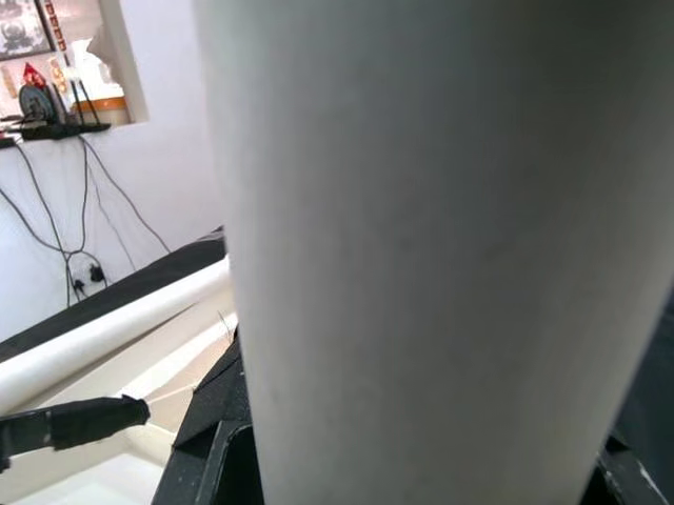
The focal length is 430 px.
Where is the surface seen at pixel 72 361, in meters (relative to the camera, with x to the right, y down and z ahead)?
(-0.226, 0.096, 0.359)

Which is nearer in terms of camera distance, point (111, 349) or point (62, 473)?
point (62, 473)

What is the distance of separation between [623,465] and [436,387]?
0.04m

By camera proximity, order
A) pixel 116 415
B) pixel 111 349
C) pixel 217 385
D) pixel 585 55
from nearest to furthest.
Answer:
1. pixel 585 55
2. pixel 217 385
3. pixel 116 415
4. pixel 111 349

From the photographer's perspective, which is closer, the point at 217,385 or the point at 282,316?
the point at 282,316

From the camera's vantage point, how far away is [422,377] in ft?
0.17

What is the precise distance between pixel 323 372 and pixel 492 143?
0.03 m

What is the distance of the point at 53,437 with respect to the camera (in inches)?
9.80

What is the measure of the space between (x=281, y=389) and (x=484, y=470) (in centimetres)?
2.9

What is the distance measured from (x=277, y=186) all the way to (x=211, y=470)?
43 millimetres

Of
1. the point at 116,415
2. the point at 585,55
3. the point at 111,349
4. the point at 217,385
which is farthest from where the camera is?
the point at 111,349

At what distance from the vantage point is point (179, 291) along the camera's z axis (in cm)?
45.1

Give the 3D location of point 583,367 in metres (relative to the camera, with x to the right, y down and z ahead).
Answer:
(0.030, 0.014, 0.052)

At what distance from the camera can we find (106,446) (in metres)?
0.30

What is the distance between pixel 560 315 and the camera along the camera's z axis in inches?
1.87

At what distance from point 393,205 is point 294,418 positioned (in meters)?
0.03

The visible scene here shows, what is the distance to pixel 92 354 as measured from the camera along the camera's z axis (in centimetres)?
37.2

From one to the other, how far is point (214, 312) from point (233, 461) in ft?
1.42

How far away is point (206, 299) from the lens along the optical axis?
18.50 inches

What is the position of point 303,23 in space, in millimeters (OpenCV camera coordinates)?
(-3, -22, 41)

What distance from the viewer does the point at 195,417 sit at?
0.233 ft

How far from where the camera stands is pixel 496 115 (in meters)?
0.04

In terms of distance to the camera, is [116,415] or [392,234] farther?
[116,415]
